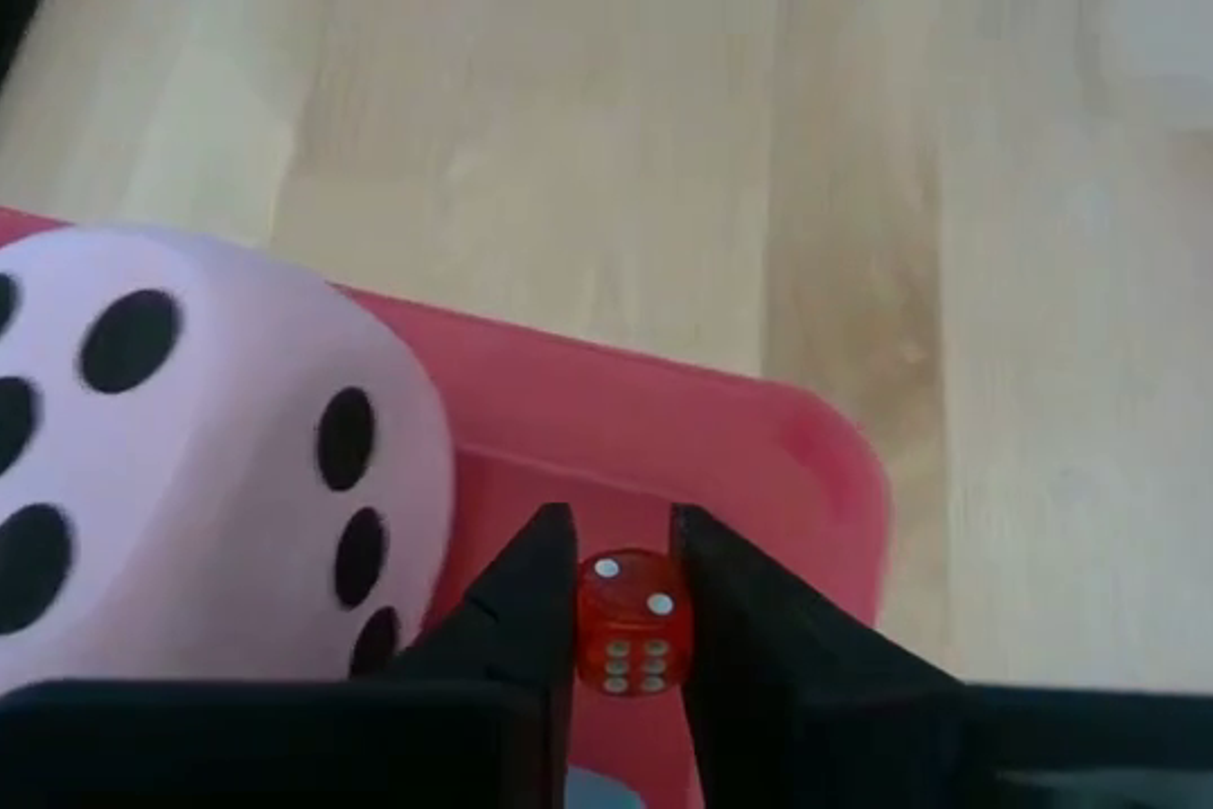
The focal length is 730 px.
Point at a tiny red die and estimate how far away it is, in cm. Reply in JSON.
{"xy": [627, 623], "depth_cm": 8.0}
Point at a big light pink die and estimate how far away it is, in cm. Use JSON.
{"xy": [104, 503], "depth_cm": 8.7}
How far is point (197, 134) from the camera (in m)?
0.209
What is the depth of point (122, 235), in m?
0.103
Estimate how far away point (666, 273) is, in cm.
19.4
